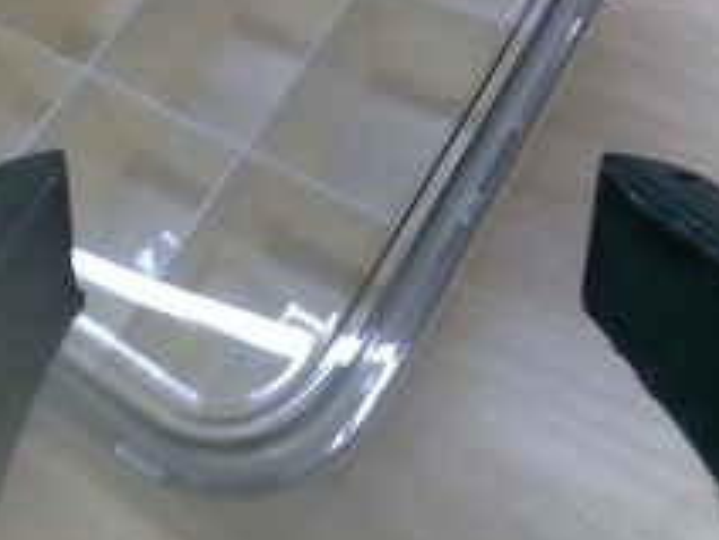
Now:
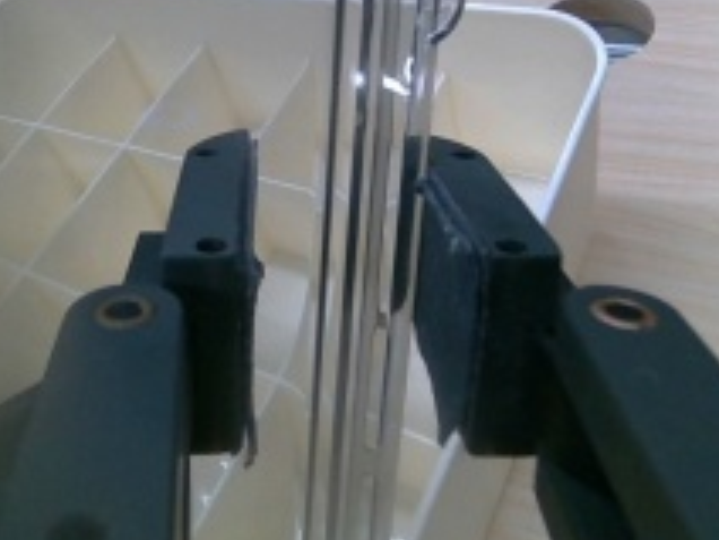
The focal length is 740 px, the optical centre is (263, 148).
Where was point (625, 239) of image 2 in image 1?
[621, 52]
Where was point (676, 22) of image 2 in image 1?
out of view
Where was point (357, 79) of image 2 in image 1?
moved
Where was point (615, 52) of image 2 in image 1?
out of view
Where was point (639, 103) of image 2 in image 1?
out of view
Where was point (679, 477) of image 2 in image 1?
on the gripper
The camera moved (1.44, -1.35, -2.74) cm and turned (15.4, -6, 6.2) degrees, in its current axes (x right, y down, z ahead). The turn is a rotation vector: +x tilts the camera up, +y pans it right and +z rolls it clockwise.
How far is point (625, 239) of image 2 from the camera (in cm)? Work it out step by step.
Same point in image 1: (621, 52)
Lens distortion: small
Without the rotation = (621, 52) rotated by (-15.4, 6, -6.2) degrees = (717, 207)
Disparity in x = 717 - 625 = 92 px
Pixels from centre = 717 - 263 = 454 px
Depth = (focal length · move right - pixels from centre · move ahead) / disparity = (740 · 1.44 - 454 · (-2.74)) / 92 = (1065.6 - (-1243.96)) / 92 = 2309.56 / 92 = 25.1 cm
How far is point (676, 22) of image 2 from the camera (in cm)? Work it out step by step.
Same point in image 1: out of view, so can't triangulate
Depth ≈ 30.9 cm
